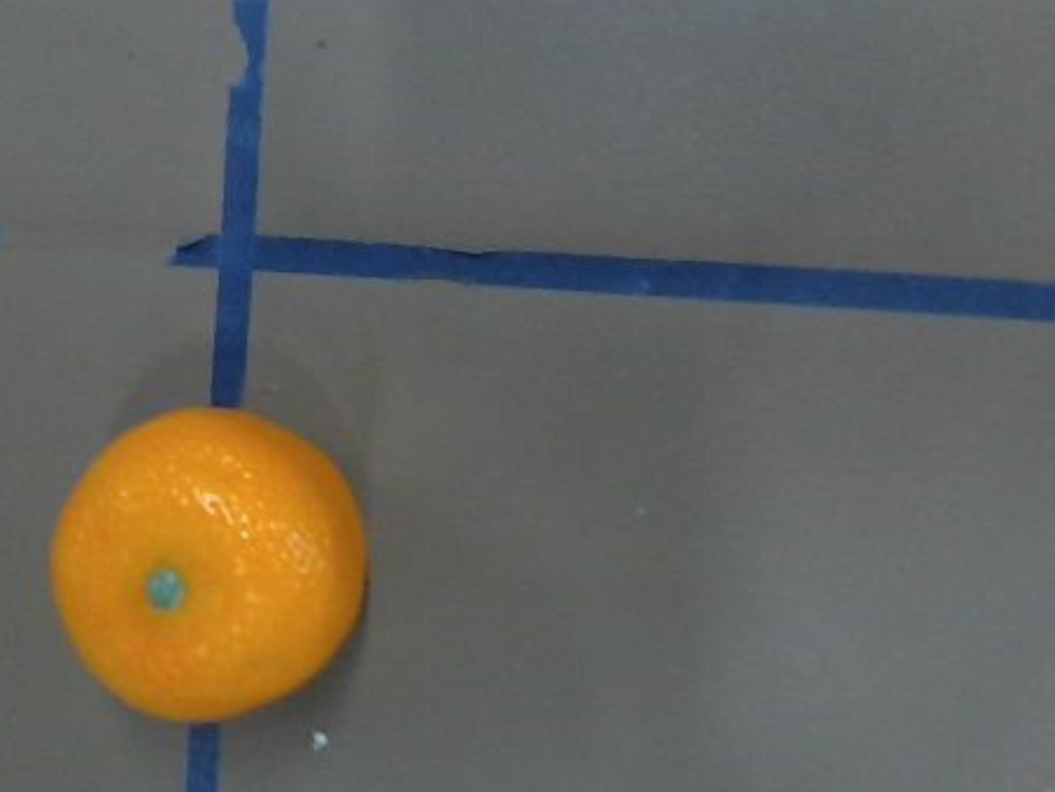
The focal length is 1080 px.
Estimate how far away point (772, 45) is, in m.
0.279
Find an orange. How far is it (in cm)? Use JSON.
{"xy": [208, 548], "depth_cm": 24.5}
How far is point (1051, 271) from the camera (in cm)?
27.3
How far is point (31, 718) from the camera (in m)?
0.312
